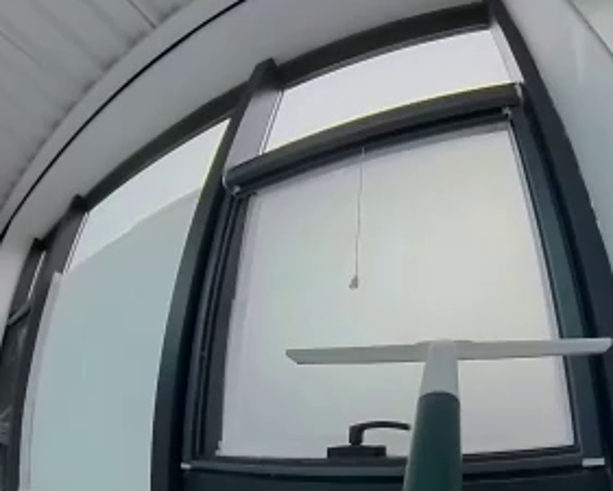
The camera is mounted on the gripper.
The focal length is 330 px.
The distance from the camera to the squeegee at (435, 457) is 9.2 cm.
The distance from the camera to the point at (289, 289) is 84.3 cm.
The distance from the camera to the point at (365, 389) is 59.8 cm.
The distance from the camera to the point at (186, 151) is 169.5 cm.
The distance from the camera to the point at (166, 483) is 63.4 cm.
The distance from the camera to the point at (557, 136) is 53.6 cm.
